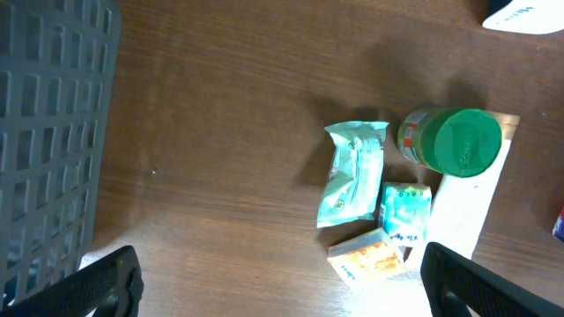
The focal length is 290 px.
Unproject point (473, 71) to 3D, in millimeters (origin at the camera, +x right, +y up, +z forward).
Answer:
(227, 104, 338)

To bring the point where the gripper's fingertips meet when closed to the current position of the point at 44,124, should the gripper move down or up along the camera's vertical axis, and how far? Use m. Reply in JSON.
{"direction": "up", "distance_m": 0.060}

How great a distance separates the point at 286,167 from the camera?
0.348 meters

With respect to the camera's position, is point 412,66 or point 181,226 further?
point 181,226

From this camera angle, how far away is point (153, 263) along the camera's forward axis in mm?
363

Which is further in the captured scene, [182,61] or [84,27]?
[182,61]

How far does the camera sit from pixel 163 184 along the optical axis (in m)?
0.345

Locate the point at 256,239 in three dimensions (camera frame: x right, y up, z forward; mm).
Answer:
(-35, -103, 364)

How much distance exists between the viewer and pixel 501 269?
1.267 feet

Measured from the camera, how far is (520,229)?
1.237 feet

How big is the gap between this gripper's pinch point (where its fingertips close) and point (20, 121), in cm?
21.0

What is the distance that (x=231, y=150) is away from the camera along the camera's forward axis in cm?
34.2

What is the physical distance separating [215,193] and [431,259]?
0.292m

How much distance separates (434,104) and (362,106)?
87 millimetres

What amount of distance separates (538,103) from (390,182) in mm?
207

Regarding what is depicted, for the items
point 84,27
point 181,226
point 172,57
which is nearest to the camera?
point 84,27

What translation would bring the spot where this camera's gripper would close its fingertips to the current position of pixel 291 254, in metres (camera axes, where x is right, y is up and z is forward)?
(0.011, -0.089, 0.274)

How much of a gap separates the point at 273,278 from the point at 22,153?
0.961ft

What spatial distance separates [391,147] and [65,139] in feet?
1.117

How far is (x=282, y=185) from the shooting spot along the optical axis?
352 millimetres

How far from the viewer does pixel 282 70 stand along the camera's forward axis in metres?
0.328

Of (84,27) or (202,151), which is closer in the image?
(84,27)

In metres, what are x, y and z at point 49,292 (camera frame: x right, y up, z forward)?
(-0.054, -0.031, 0.065)

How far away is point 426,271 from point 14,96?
24.9 cm

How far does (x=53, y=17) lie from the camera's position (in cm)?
20.0

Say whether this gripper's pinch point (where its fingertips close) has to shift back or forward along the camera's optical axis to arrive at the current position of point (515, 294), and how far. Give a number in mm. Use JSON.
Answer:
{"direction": "back", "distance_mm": 32}

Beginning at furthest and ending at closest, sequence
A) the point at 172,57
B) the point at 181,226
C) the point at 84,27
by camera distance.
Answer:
the point at 181,226 → the point at 172,57 → the point at 84,27
